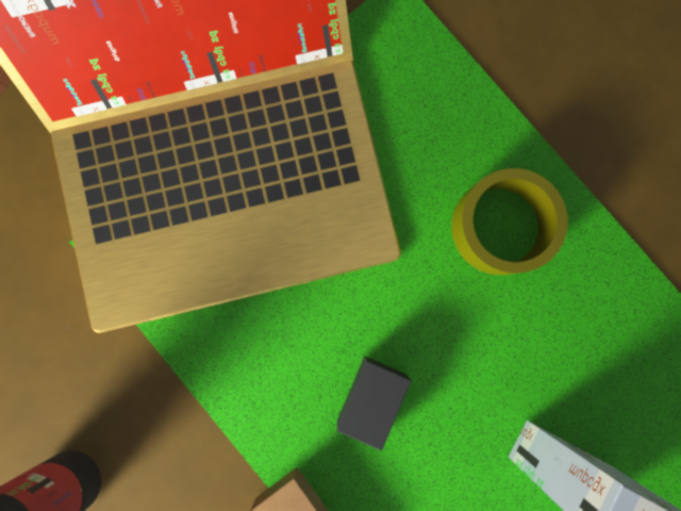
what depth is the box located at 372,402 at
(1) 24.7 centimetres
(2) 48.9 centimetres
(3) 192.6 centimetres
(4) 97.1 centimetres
2

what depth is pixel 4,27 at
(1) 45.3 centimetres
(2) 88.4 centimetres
1

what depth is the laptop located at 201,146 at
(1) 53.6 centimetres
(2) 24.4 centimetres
1

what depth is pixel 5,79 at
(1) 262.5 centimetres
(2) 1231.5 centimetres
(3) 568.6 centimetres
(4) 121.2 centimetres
4

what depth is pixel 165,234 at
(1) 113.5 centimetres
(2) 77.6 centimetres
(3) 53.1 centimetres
3

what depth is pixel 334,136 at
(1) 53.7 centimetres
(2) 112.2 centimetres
1

